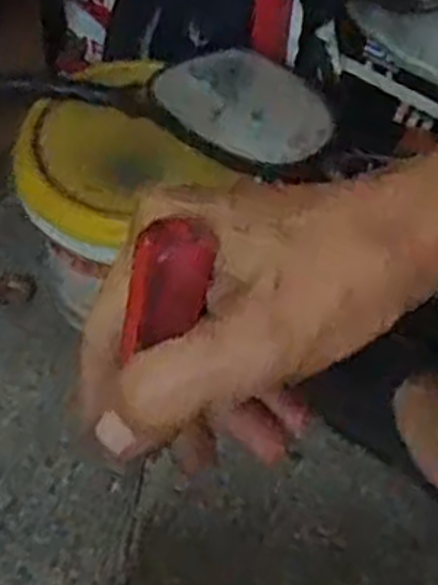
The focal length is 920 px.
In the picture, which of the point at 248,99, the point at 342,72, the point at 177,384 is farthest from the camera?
the point at 342,72

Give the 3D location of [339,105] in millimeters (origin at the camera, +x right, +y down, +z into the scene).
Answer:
(96, -148, 721)

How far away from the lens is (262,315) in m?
0.248

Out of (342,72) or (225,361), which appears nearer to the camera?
(225,361)

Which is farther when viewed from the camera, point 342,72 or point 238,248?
point 342,72

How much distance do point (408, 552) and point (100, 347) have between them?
44.7 centimetres

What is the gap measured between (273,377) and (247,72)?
16.49 inches

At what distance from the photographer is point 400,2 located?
1.855ft

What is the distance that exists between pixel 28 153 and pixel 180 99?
11.3 centimetres

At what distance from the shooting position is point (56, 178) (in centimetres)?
62.8

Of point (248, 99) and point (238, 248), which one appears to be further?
point (248, 99)

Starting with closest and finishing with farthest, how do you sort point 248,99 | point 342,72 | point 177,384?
point 177,384 → point 248,99 → point 342,72

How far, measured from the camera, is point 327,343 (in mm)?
250

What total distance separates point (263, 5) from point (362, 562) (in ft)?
1.273

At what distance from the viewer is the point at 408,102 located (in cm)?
69.2

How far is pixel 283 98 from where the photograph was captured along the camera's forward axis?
62.6 cm

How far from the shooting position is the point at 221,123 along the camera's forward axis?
0.620m

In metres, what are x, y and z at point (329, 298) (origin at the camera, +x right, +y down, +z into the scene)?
(0.029, 0.001, 0.250)

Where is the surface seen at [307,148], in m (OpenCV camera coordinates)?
(0.059, -0.097, 0.609)

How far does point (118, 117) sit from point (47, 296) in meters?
0.181

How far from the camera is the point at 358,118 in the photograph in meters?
0.719

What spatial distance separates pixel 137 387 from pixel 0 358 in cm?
51.1

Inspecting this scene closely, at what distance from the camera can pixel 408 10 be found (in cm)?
56.6
